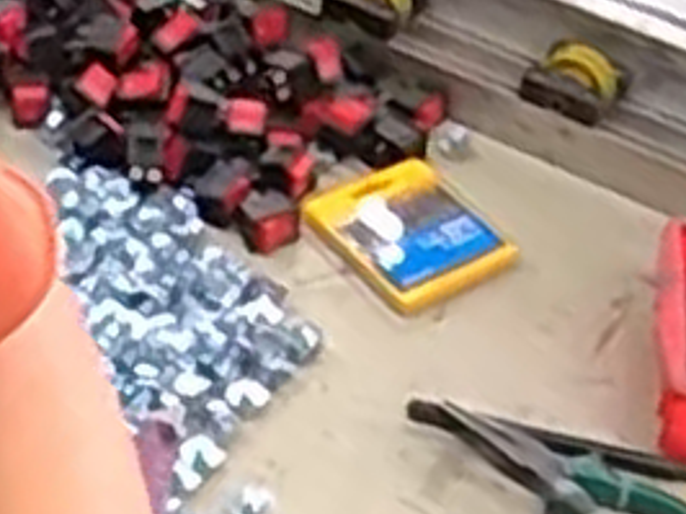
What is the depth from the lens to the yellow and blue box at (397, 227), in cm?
95.8
